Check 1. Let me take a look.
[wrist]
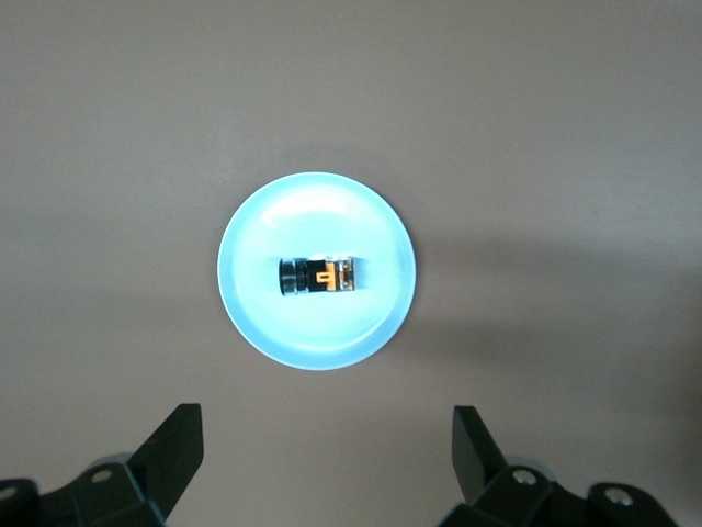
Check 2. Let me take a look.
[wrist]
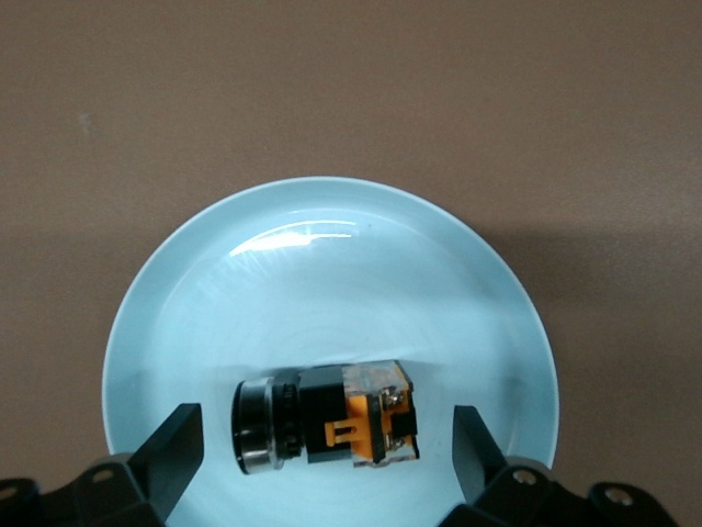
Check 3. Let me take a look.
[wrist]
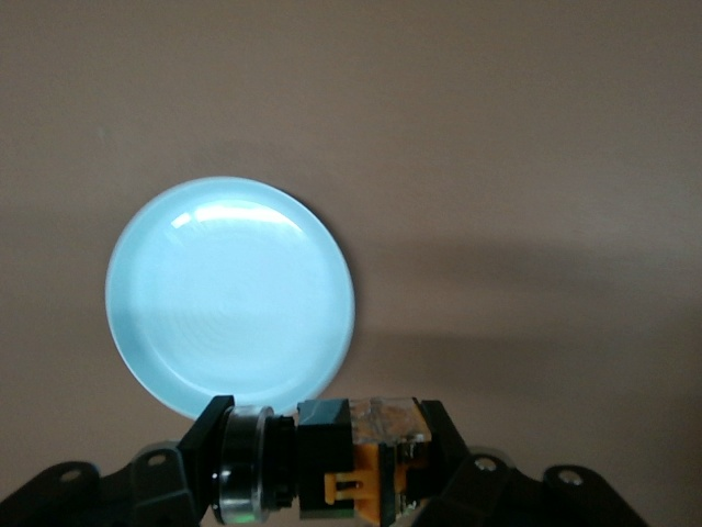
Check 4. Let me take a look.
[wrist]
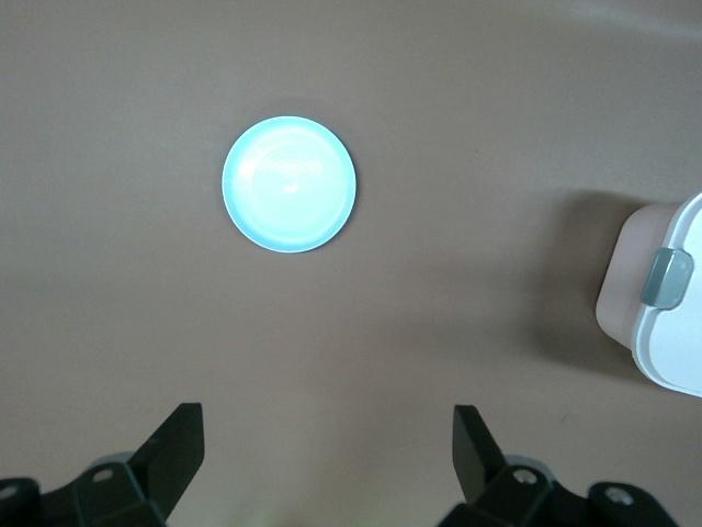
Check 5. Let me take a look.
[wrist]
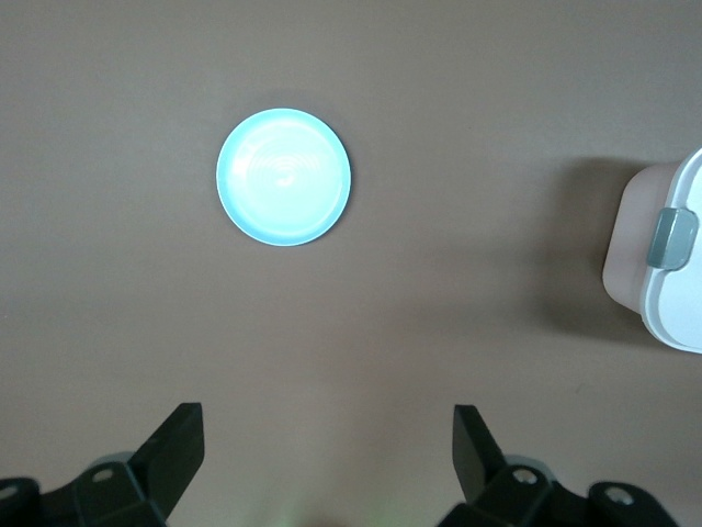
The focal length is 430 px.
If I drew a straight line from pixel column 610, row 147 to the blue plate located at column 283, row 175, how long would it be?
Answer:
about 45 cm
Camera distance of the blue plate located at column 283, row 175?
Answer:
about 59 cm
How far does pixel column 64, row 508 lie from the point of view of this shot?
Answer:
about 10 cm
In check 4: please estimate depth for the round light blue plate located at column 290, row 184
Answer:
about 59 cm
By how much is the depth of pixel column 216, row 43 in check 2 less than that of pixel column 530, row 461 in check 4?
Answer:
47 cm
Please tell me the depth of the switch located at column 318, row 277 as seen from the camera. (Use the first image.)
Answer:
about 37 cm
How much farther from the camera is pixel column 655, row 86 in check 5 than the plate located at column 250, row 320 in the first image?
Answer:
15 cm
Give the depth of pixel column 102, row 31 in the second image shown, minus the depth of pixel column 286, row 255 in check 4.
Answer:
-43 cm
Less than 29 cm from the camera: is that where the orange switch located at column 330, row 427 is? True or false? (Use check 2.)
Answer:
true
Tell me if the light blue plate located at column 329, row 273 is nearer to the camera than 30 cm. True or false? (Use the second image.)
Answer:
true
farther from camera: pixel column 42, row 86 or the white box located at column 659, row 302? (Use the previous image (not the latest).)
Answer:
pixel column 42, row 86
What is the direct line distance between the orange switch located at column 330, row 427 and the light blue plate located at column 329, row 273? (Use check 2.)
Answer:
about 6 cm
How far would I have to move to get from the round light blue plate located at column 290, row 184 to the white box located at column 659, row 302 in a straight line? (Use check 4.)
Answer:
about 47 cm
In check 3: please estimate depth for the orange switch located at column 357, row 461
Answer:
about 13 cm
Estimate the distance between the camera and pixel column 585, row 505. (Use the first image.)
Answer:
about 10 cm
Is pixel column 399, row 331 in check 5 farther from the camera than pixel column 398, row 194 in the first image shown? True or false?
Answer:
true
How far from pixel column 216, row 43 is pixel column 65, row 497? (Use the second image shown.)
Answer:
about 17 cm
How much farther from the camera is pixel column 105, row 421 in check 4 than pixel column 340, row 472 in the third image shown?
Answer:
53 cm
